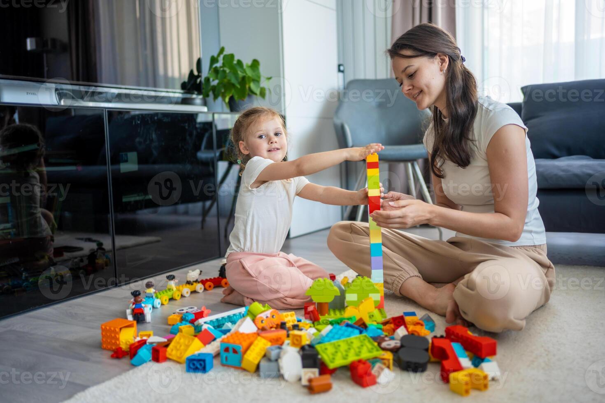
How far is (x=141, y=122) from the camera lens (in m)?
2.04

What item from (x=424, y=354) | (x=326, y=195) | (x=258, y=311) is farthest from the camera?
(x=326, y=195)

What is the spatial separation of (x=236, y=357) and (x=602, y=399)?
2.38 feet

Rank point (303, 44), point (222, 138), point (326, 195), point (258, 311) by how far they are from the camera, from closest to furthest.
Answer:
1. point (258, 311)
2. point (326, 195)
3. point (222, 138)
4. point (303, 44)

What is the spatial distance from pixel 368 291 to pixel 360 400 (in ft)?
1.47

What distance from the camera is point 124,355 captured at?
1.23m

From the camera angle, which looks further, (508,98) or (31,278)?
(508,98)

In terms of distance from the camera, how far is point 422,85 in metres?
1.39

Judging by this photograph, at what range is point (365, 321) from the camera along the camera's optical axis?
128cm

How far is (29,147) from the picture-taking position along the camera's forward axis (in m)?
1.66

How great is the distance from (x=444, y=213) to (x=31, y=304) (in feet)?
4.46

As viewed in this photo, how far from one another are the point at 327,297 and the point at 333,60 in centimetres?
232

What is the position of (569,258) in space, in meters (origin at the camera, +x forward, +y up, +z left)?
(2.16, -0.25, -1.15)

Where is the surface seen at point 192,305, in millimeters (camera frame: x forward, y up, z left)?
(1642, -342, 361)

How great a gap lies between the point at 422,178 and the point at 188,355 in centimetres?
199

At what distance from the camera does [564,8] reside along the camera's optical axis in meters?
2.91

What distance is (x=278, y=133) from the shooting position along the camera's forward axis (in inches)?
65.4

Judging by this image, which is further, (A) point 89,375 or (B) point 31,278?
(B) point 31,278

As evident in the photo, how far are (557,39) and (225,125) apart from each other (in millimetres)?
2034

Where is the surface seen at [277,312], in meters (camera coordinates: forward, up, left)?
(1.33, -0.29, 0.07)

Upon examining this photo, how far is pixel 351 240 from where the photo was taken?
1.67 metres

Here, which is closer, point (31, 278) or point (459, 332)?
point (459, 332)

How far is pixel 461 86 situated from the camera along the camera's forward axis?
54.8 inches
